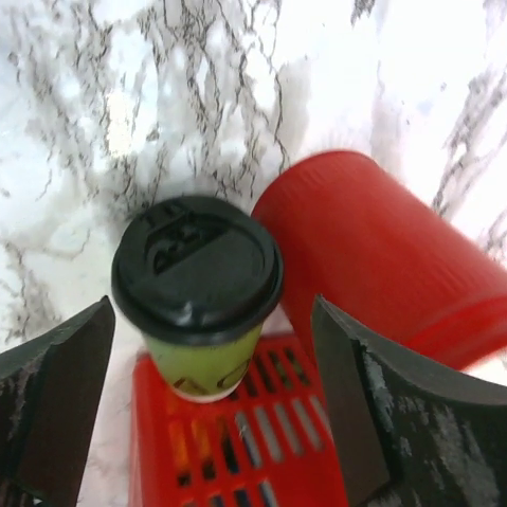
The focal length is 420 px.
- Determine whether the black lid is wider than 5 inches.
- no
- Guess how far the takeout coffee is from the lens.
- 8.5 inches
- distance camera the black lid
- 8.1 inches
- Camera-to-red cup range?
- 7.7 inches
